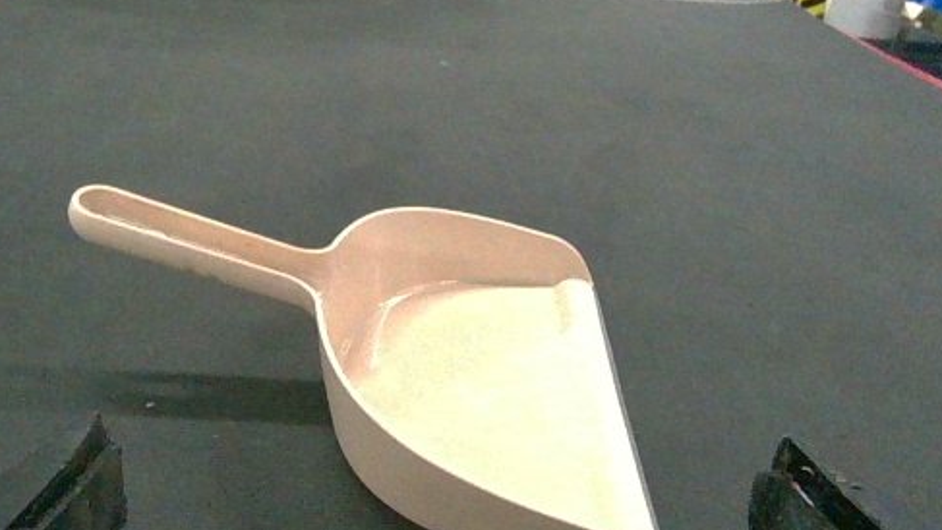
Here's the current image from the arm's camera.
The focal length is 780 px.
Q1. Would a gripper nudging the handle at (118, 219) straight to the image's closest side edge push it left or right?
(A) right
(B) left
A1. (B)

Q2. Facing the same way as the lens, would the handle at (118, 219) be off to your left or right?
(A) left
(B) right
A2. (A)

